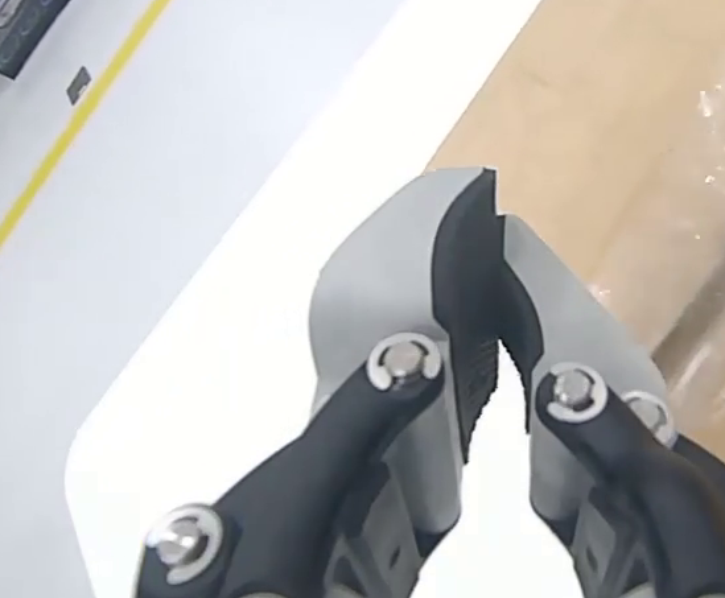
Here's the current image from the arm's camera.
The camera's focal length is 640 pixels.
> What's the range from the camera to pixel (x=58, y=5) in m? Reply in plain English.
2.59m or so.
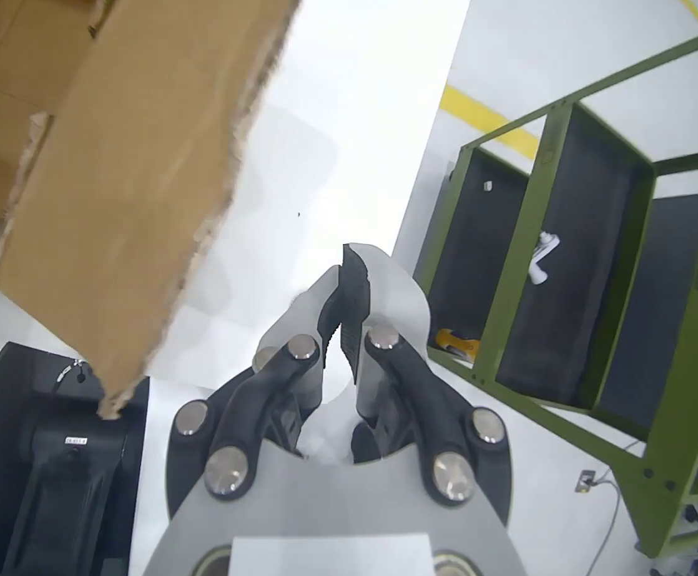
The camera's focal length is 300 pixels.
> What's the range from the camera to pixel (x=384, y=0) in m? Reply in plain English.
0.32m or so.
